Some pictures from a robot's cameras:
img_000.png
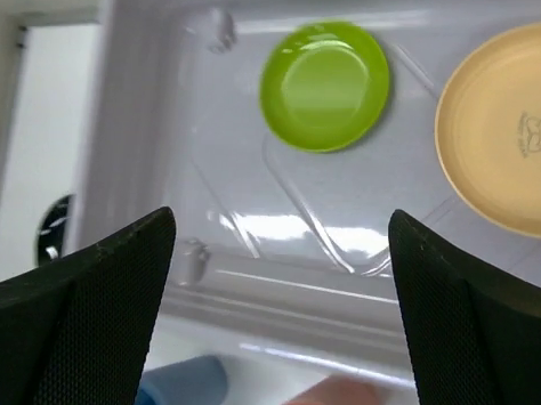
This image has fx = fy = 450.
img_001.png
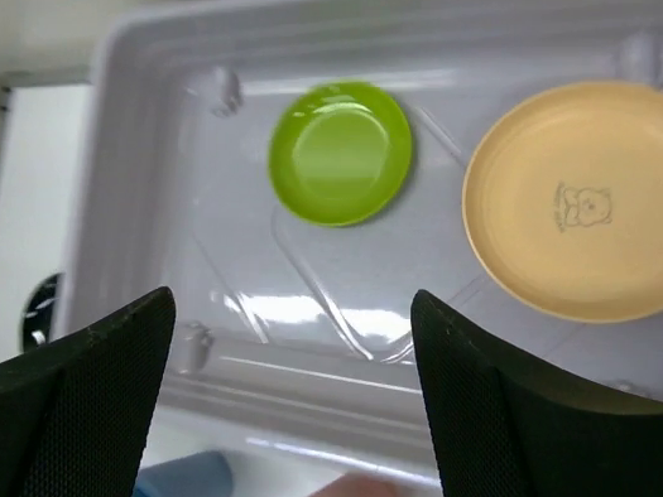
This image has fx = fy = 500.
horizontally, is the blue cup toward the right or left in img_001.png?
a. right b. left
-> b
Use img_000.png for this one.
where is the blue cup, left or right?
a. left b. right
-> a
